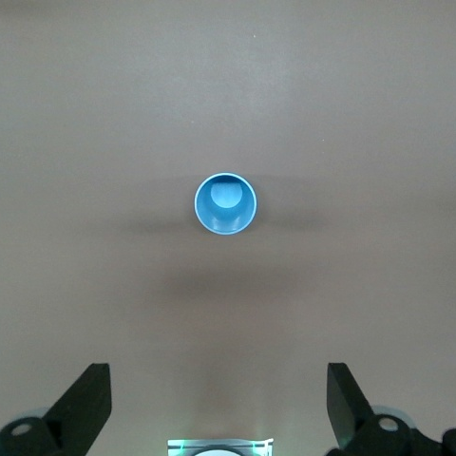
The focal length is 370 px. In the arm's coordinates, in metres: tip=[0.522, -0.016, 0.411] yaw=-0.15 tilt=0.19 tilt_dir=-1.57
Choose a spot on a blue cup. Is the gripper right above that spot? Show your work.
Blue cup: pixel (226, 199)
Where the gripper would land: (228, 198)
Error right in the picture ≈ -0.002 m
Error up in the picture ≈ -0.002 m
Picture right, in the arm's axes = (cos(yaw), sin(yaw)) = (cos(-0.15), sin(-0.15)) = (0.989, -0.149)
Picture up, in the arm's axes = (-sin(yaw), cos(yaw)) = (0.149, 0.989)
Move = error right × picture right + error up × picture up = -0.002 × (0.989, -0.149) + (-0.002) × (0.149, 0.989) = (-0.002, -0.002) m
Target = tip + move = (0.522, -0.016) + (-0.002, -0.002) = (0.520, -0.018) m
Distance to move = √((-0.002)² + (-0.002)²) = 0.003 m
Lined up (within 0.02 m)? 0.003 < 0.02, so yes
